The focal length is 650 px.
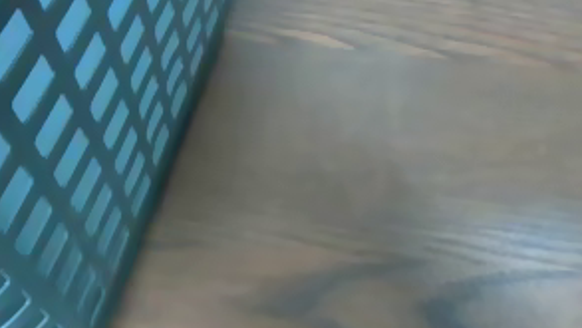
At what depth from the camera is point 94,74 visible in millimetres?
311

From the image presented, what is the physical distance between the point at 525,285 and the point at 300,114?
203 mm

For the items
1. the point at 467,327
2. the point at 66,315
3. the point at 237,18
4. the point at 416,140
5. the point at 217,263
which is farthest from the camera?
the point at 237,18

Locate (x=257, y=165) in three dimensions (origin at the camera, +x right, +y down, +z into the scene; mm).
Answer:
(-21, 2, 464)

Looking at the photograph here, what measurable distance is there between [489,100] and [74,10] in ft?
0.99

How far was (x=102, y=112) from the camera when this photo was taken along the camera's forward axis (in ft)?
1.08

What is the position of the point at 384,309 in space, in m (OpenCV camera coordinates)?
(0.058, 0.090, 0.397)

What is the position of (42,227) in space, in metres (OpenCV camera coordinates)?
(-0.100, 0.027, 0.293)

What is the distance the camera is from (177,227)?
442 mm

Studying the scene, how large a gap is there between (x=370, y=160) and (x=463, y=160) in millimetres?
67

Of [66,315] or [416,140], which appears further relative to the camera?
[416,140]

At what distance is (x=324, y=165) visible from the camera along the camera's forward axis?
45.9 cm

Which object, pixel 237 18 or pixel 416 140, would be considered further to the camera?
pixel 237 18

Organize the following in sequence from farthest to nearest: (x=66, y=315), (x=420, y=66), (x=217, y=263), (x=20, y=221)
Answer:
(x=420, y=66), (x=217, y=263), (x=66, y=315), (x=20, y=221)

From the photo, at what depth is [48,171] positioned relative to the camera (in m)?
0.29

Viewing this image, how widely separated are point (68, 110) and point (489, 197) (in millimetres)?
269

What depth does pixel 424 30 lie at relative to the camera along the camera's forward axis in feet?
1.72

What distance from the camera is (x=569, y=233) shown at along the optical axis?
41.3 centimetres

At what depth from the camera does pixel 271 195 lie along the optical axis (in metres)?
0.45

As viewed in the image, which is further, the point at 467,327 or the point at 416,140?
the point at 416,140

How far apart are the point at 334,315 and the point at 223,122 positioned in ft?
0.55

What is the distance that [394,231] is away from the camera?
1.398 feet

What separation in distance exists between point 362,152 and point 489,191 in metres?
0.10
